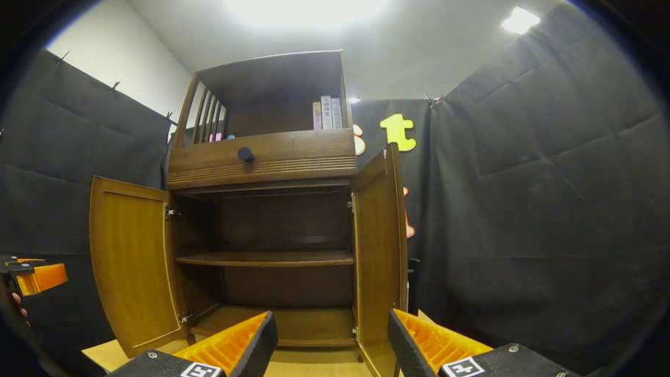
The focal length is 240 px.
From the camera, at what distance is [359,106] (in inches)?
61.36

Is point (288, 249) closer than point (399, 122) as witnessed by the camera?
Yes

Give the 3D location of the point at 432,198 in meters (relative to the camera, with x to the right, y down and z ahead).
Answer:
(0.593, 0.058, 1.339)

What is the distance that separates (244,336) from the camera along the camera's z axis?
0.100 meters

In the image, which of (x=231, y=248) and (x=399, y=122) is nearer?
(x=231, y=248)

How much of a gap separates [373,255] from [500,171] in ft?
2.730

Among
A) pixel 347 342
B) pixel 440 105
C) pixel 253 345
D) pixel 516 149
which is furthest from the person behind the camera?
pixel 440 105

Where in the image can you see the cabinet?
[263,157]

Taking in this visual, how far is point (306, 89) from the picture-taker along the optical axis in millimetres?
919

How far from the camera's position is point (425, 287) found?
1.231m

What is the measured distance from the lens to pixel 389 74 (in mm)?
1627

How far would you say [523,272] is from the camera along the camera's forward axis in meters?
0.626

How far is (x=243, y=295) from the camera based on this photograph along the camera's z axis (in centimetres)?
79.2

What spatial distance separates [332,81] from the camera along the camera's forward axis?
2.876ft

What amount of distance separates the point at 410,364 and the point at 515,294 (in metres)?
0.943

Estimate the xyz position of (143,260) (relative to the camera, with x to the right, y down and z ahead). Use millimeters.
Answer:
(-445, 176, 380)

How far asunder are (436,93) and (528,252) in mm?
1441

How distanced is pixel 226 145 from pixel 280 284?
0.614 meters
